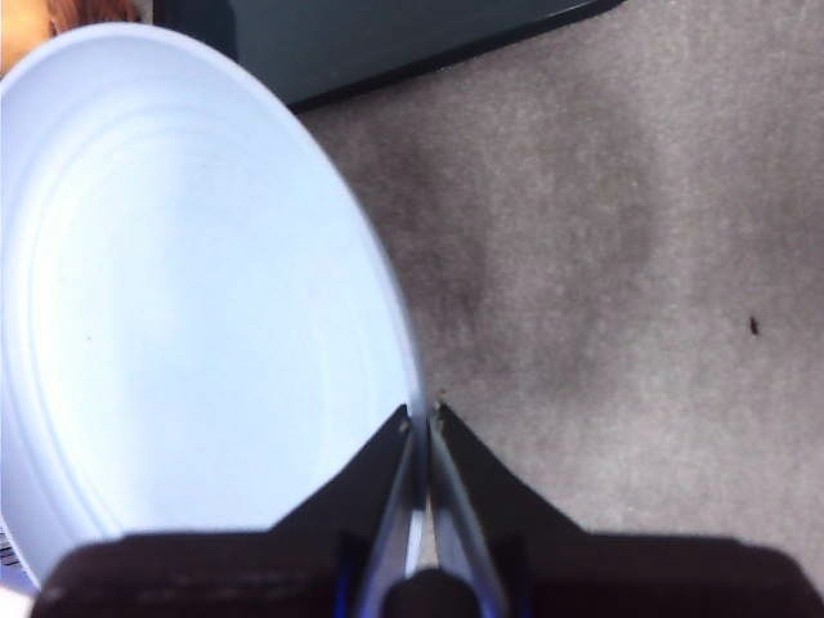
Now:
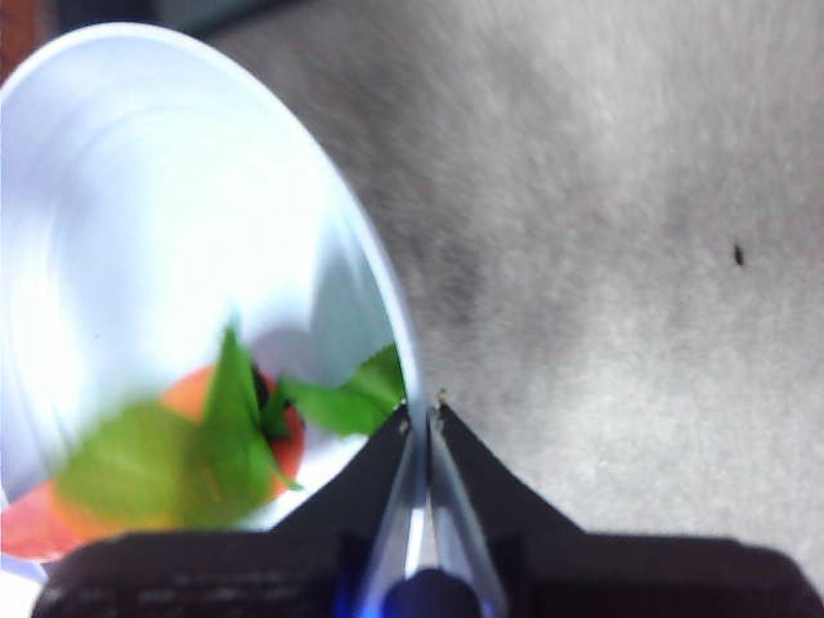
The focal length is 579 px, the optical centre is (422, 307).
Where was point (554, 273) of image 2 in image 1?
[589, 333]
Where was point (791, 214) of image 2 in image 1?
[799, 292]
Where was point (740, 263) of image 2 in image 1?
[756, 332]
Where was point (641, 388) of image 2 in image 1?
[666, 440]
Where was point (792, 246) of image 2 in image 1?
[801, 320]
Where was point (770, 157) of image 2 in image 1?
[781, 244]
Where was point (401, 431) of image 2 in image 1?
on the gripper
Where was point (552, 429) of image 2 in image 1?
[583, 475]
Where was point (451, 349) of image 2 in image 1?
[492, 396]
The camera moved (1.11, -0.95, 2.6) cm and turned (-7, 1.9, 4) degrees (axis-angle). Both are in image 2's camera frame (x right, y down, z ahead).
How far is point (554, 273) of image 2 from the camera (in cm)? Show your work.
Match in image 1: (589, 333)
Lens distortion: small
Without the rotation = (589, 333) rotated by (7, -1.9, -4) degrees = (568, 251)
Shift in y = 251 - 273 = -22 px
Pixels from centre = 251 - 307 = -56 px
Depth = (focal length · move down - pixels from centre · move ahead) / shift = (579 · (-0.95) - (-56) · 2.6) / (-22) = (-550.05 - (-145.6)) / (-22) = -404.45 / (-22) = 18.4 cm
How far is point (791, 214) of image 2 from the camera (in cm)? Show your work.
Match in image 1: (799, 292)
Lens distortion: small
Without the rotation = (799, 292) rotated by (7, -1.9, -4) degrees = (773, 196)
Shift in x = 773 - 791 = -18 px
Pixels from centre = 773 - 422 = 351 px
Depth = (focal length · move right - pixels from centre · move ahead) / shift = (579 · 1.11 - 351 · 2.6) / (-18) = (642.69 - 912.6) / (-18) = -269.91 / (-18) = 15.0 cm
